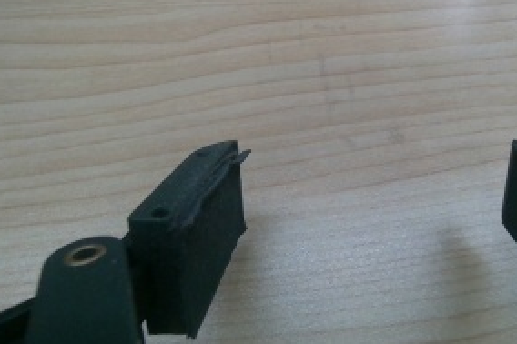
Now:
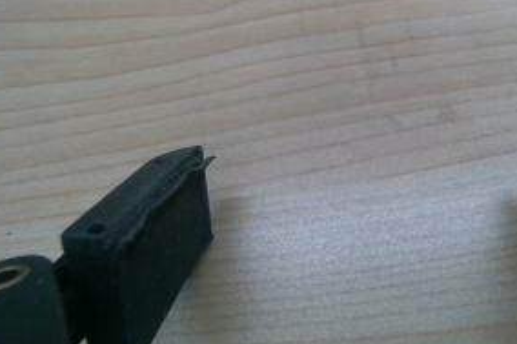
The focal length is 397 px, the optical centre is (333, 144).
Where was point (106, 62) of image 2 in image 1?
[86, 83]
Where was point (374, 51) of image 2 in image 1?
[333, 80]
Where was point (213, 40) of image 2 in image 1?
[188, 66]
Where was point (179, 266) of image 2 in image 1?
on the gripper
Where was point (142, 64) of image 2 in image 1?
[121, 86]
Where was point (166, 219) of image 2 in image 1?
on the gripper
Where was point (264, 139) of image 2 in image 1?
hidden
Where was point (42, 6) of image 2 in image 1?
[25, 29]
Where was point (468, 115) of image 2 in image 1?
[414, 138]
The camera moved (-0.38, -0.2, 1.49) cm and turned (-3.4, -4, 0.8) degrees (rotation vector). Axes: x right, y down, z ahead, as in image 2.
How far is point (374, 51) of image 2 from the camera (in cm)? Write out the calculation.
Same point in image 1: (333, 80)
Lens distortion: small
With the camera's turn undone = (333, 80) rotated by (3.4, 4, -0.8) degrees = (360, 55)
Shift in x = 360 - 374 = -14 px
Pixels from centre = 360 - 333 = 27 px
Depth = (focal length × move right - pixels from centre × move ahead) / shift = (397 × (-0.38) - 27 × 1.49) / (-14) = (-150.86 - 40.23) / (-14) = -191.09 / (-14) = 13.6 cm
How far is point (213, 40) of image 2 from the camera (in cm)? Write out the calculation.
Same point in image 1: (188, 66)
Lens distortion: small
With the camera's turn undone = (188, 66) rotated by (3.4, 4, -0.8) degrees = (216, 45)
Shift in y = 45 - 40 = 5 px, too small to triangulate
Estimated depth ≈ 13.7 cm
